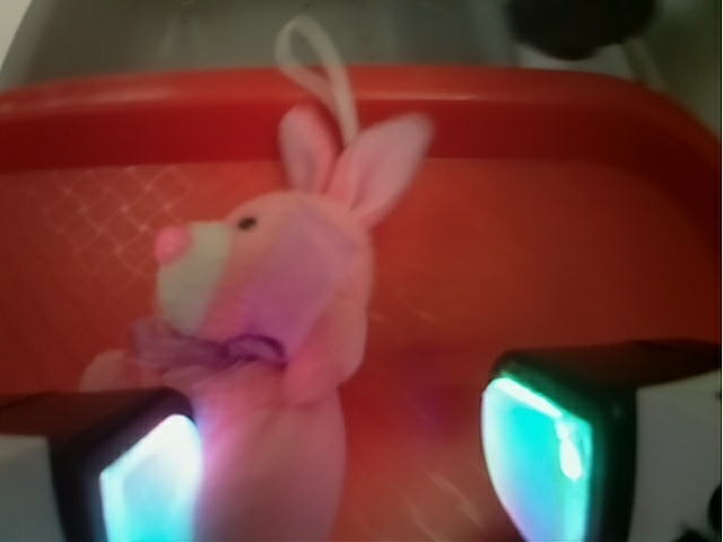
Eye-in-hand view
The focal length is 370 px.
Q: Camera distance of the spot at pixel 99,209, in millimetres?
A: 102 millimetres
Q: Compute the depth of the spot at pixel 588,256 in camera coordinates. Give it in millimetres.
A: 105 millimetres
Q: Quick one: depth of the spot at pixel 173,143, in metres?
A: 0.104 metres
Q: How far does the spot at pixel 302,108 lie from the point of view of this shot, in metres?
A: 0.099 metres
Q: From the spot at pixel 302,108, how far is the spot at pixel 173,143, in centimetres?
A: 3.8 centimetres
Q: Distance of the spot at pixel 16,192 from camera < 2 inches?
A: no
